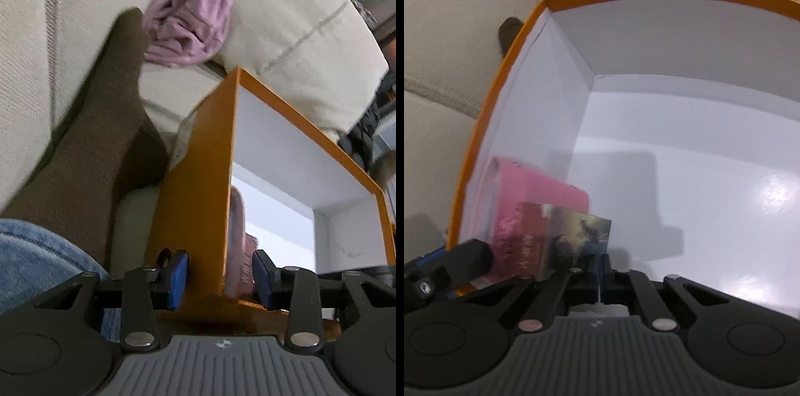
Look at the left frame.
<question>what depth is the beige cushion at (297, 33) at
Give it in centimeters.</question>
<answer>41.6 cm</answer>
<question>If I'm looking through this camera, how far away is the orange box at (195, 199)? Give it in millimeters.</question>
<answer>199 mm</answer>
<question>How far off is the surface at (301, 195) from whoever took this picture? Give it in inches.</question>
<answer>15.7 in</answer>
